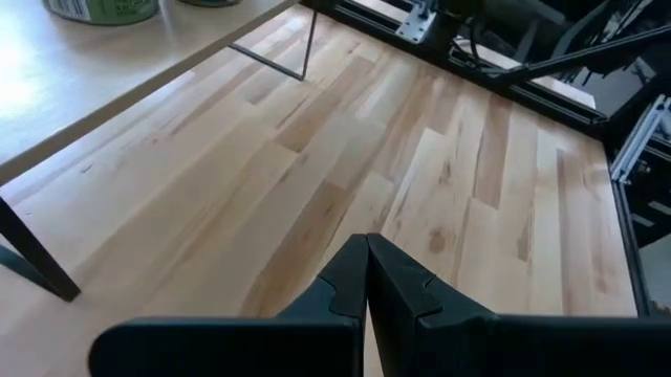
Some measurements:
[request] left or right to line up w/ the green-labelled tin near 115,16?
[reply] left
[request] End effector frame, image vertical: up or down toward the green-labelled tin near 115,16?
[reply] up
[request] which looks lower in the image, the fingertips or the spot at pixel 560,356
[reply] the spot at pixel 560,356
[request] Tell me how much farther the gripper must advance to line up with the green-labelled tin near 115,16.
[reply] approximately 19.6cm
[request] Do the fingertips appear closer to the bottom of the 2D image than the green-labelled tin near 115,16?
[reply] yes
